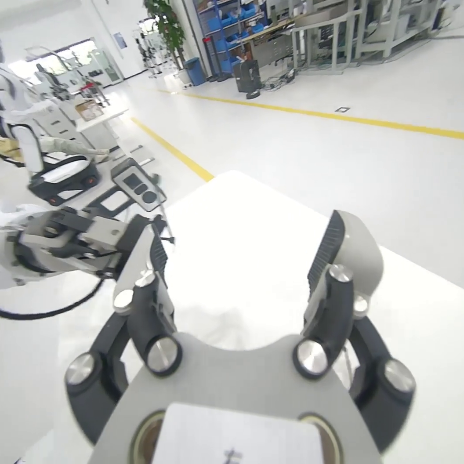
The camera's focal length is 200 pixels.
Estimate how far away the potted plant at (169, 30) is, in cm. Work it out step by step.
True size: about 47.6 cm
Opposite edges: (161, 34), (180, 25)
Apparent size = sqrt((180 - 161)^2 + (34 - 25)^2) = 21 px
Depth = focal length * true size / apparent size = 200 * 47.6 / 21 = 453.3 cm
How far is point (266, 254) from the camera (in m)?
0.418
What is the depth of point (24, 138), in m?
2.060
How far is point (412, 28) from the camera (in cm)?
275.7
